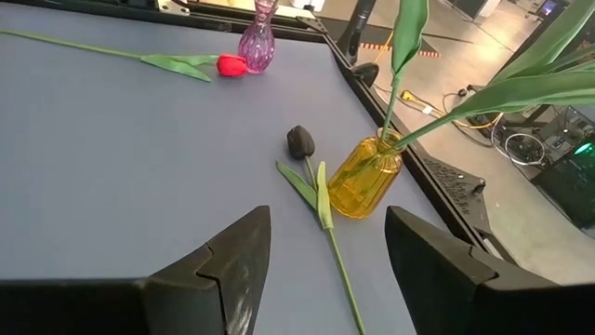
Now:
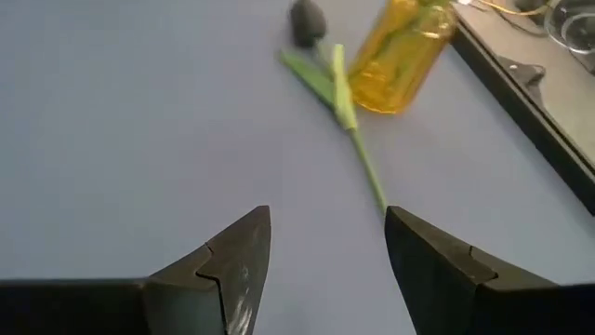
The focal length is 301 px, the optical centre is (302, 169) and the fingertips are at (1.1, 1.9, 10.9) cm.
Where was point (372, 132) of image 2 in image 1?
[344, 233]
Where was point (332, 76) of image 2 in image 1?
[316, 187]
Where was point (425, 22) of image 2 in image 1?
[381, 162]
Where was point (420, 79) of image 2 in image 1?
[379, 197]
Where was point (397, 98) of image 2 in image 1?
[362, 208]
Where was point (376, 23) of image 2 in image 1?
[350, 155]
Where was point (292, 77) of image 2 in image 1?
[285, 183]
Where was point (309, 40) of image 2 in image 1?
[300, 156]
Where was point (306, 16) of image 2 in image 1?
[300, 139]
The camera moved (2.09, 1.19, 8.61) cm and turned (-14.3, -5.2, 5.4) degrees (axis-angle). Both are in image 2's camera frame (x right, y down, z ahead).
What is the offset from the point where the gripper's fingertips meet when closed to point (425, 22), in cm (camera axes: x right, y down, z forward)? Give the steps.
Same point in image 1: (381, 162)
Lens distortion: small
With the camera's turn undone = (381, 162) rotated by (14.3, 5.2, -5.4) degrees = (410, 74)
Disparity in y = 74 - 22 = 52 px
Pixels from centre = 74 - 169 = -95 px
Depth = (focal length * move down - pixels from centre * move ahead) / disparity = (301 * 1.19 - (-95) * 8.61) / 52 = (358.19 - (-817.95)) / 52 = 1176.14 / 52 = 22.6 cm
Right of the camera = (x - centre x) * depth / focal length = (425 - 302) * 22.6 / 301 = 9.2 cm
Down from the camera = (y - centre y) * depth / focal length = (22 - 169) * 22.6 / 301 = -11.0 cm
Offset = (right, down, depth) - fingertips = (9.2, -11.0, 22.6) - (1.1, 1.9, 10.9) = (8.1, -12.9, 11.7) cm
Between the fingers? no
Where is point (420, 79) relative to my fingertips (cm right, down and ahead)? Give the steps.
Same point in image 1: (379, 197)
Lens distortion: small
With the camera's turn undone = (379, 197) rotated by (14.3, 5.2, -5.4) degrees = (409, 112)
Disparity in y = 112 - 79 = 33 px
Pixels from centre = 112 - 169 = -57 px
Depth = (focal length * move down - pixels from centre * move ahead) / disparity = (301 * 1.19 - (-57) * 8.61) / 33 = (358.19 - (-490.77)) / 33 = 848.96 / 33 = 25.7 cm
Right of the camera = (x - centre x) * depth / focal length = (420 - 302) * 25.7 / 301 = 10.1 cm
Down from the camera = (y - centre y) * depth / focal length = (79 - 169) * 25.7 / 301 = -7.7 cm
Offset = (right, down, depth) - fingertips = (10.1, -7.7, 25.7) - (1.1, 1.9, 10.9) = (9.0, -9.6, 14.8) cm
Between the fingers? no
